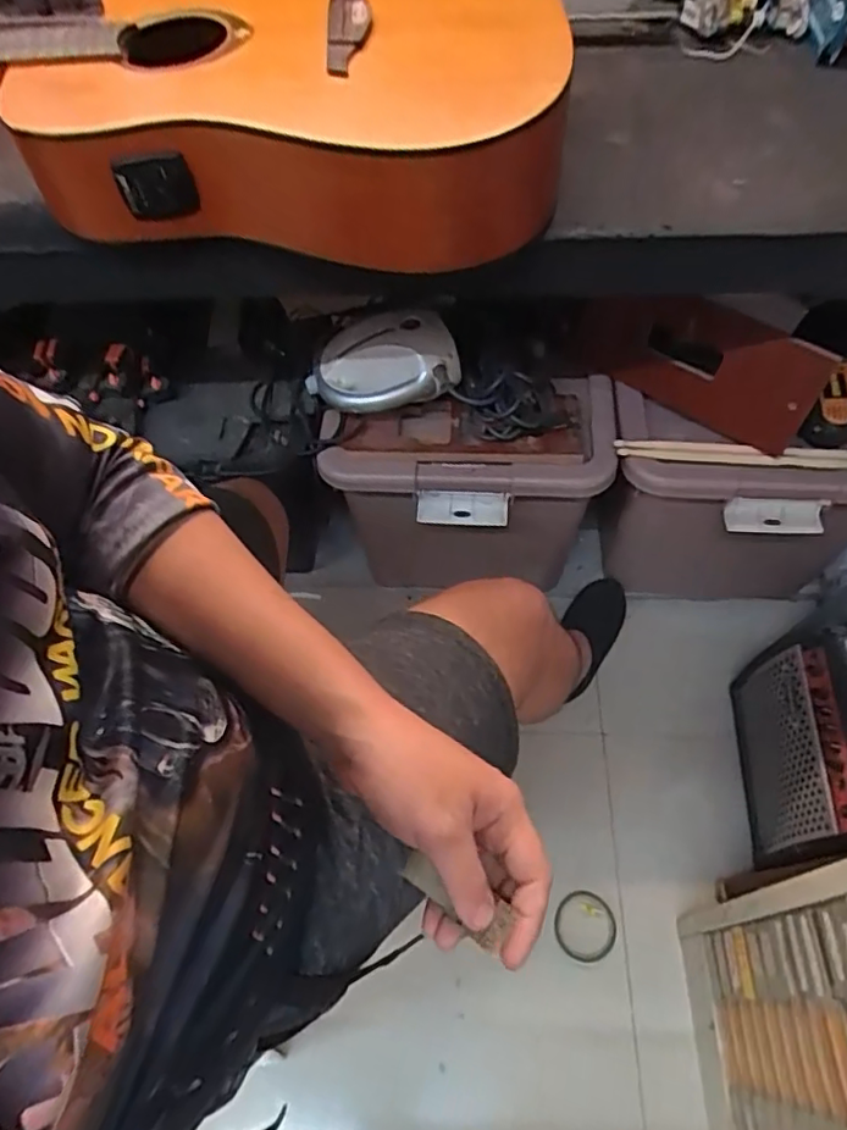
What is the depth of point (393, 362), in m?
0.943
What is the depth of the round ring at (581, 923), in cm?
99.9
